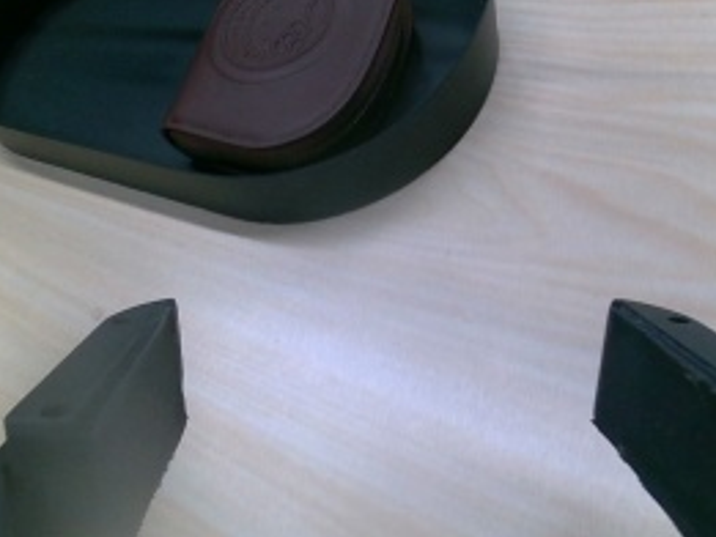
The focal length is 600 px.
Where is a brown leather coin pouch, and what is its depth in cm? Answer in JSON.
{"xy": [300, 61], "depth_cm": 22.1}
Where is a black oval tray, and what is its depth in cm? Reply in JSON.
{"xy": [78, 42], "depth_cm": 33.7}
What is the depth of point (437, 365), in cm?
18.4
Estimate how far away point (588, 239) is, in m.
0.188
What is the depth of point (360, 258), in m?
0.211
